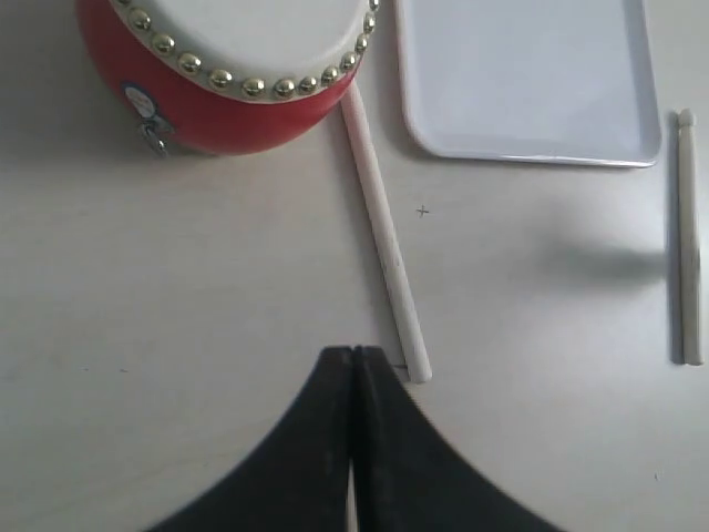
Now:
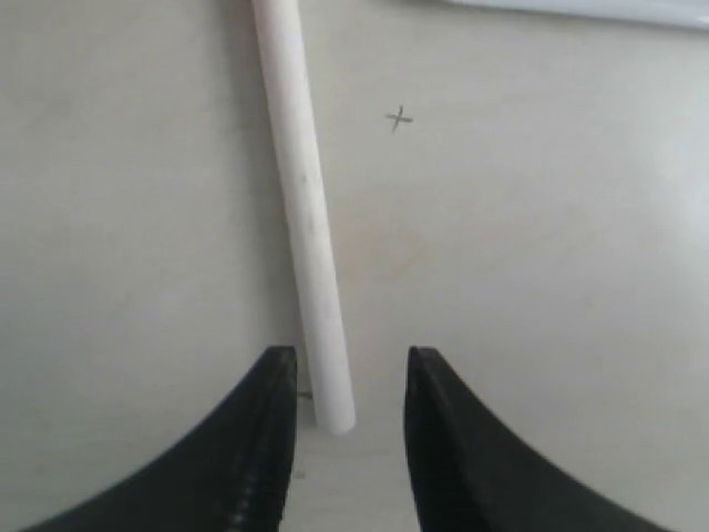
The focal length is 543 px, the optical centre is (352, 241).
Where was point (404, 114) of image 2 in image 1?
[424, 209]
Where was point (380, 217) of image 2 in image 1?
[424, 259]
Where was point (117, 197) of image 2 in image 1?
[304, 258]
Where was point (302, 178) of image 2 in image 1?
[387, 241]
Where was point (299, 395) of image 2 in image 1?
[399, 363]
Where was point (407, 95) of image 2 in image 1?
[426, 198]
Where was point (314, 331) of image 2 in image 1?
[403, 323]
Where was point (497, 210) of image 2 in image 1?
[475, 251]
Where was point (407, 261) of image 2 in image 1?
[440, 281]
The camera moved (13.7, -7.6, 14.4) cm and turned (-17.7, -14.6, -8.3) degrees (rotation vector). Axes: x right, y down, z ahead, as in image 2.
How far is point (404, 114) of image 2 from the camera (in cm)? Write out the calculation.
Match in image 1: (424, 209)
Lens distortion: small
With the camera's turn undone = (424, 209) rotated by (17.7, 14.6, 8.3) degrees = (602, 46)
Parallax in x = 602 - 404 = 198 px
Pixels from centre = 602 - 352 = 250 px
Depth = (focal length * move right - pixels from centre * move ahead) / parallax = (543 * 13.7 - 250 * 14.4) / 198 = (7439.1 - 3600) / 198 = 3839.1 / 198 = 19.4 cm
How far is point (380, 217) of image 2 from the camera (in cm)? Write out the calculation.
Match in image 1: (424, 259)
Lens distortion: small
With the camera's turn undone = (424, 259) rotated by (17.7, 14.6, 8.3) degrees = (589, 105)
Parallax in x = 589 - 380 = 209 px
Pixels from centre = 589 - 352 = 237 px
Depth = (focal length * move right - pixels from centre * move ahead) / parallax = (543 * 13.7 - 237 * 14.4) / 209 = (7439.1 - 3412.8) / 209 = 4026.3 / 209 = 19.3 cm
